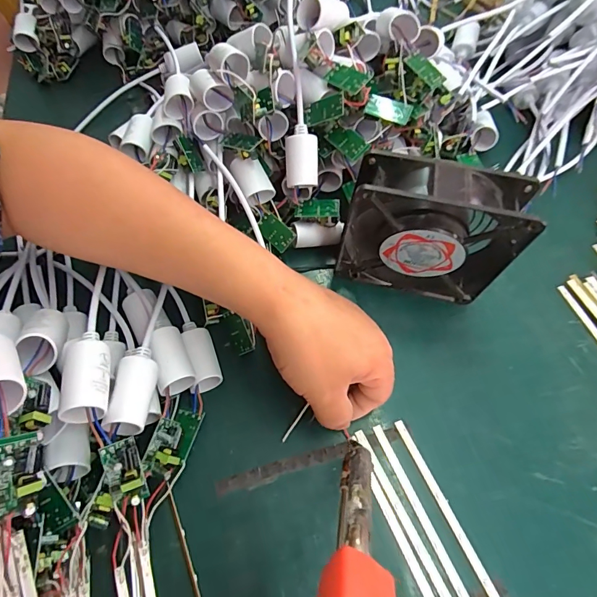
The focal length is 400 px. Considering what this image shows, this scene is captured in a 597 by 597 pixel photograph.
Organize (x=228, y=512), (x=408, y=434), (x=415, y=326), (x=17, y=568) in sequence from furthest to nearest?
(x=415, y=326) > (x=408, y=434) > (x=228, y=512) > (x=17, y=568)

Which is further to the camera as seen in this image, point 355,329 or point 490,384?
point 490,384

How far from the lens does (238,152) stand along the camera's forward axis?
1.139ft

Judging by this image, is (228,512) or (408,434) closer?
(228,512)

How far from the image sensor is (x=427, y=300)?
1.197ft

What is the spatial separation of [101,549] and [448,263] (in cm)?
31.4

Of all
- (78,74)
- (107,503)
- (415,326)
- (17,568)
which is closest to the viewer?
(17,568)

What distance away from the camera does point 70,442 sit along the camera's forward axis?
0.810 feet

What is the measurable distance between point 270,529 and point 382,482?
8.3cm

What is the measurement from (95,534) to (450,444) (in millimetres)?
253

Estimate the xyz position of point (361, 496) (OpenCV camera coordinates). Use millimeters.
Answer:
(33, 107, 233)

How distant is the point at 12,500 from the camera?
197mm

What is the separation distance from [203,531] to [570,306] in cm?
34.9

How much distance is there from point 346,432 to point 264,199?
208 millimetres

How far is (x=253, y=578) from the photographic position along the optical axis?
0.267 m

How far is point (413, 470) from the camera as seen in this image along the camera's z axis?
304mm

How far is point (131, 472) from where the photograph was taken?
0.237 metres

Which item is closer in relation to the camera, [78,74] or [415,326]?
[415,326]

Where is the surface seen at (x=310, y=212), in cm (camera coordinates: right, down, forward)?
(0.9, -7.7, 34.9)

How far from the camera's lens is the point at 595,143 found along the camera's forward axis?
18.08 inches

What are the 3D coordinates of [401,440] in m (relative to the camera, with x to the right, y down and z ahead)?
(0.073, 0.102, 0.312)

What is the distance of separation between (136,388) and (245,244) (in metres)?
0.112

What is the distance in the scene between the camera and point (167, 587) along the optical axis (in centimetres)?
25.9
